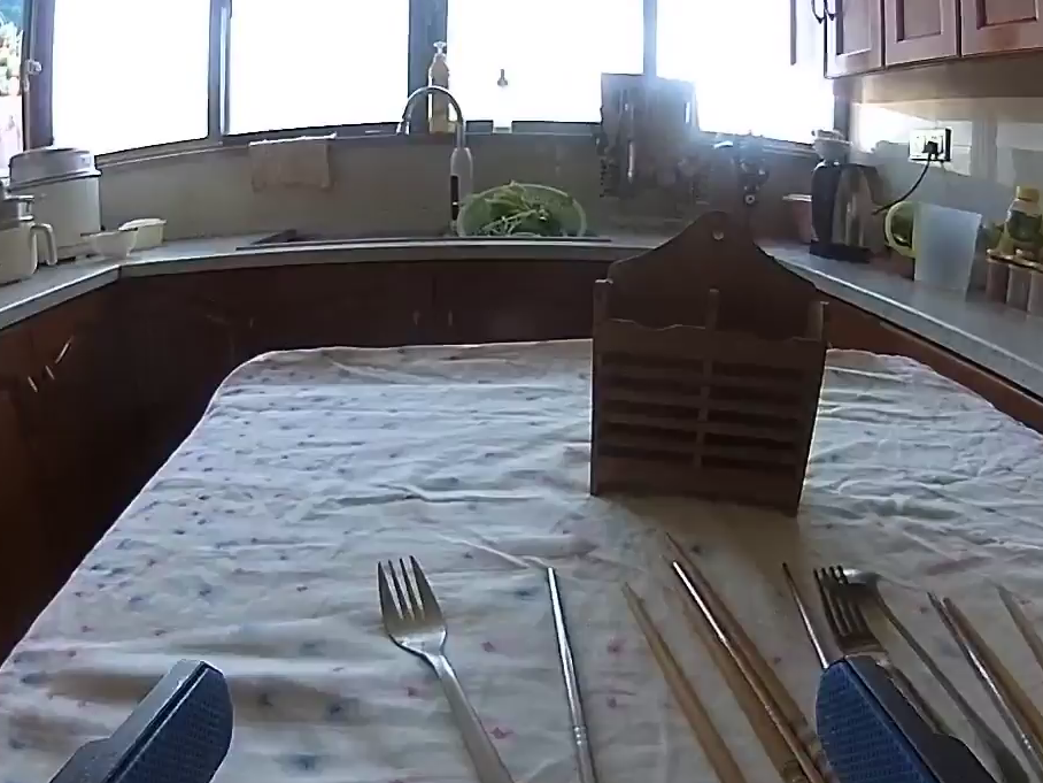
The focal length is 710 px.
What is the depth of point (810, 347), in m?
0.402
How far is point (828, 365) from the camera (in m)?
0.737
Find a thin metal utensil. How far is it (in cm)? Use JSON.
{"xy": [582, 738], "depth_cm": 26.3}
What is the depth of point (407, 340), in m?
1.454
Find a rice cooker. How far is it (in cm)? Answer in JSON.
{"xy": [59, 178], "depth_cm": 141.7}
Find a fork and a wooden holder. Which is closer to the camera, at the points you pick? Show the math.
Fork: at (410, 608), depth ~ 34.1 cm
Wooden holder: at (710, 344), depth ~ 41.7 cm
Comparison: 34.1 < 41.7
Closer: fork
